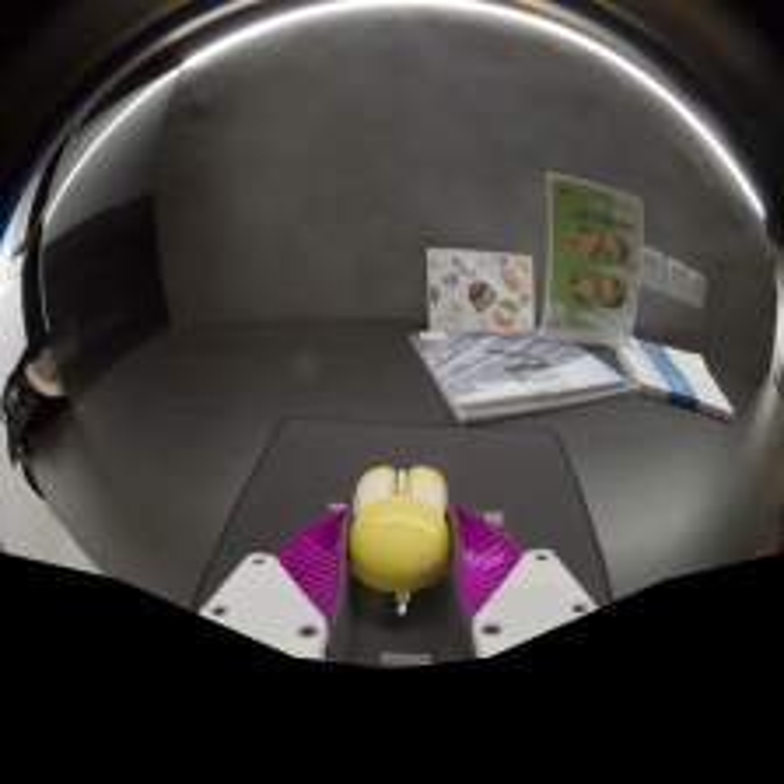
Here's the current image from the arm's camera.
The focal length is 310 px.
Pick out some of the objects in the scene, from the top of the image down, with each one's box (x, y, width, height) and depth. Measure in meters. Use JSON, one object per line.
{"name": "green sign", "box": [542, 175, 102, 168], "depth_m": 0.394}
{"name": "white illustrated card", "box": [427, 248, 109, 84], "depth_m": 0.521}
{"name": "magazine", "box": [413, 332, 217, 92], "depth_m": 0.396}
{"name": "black mat", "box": [196, 420, 413, 245], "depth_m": 0.270}

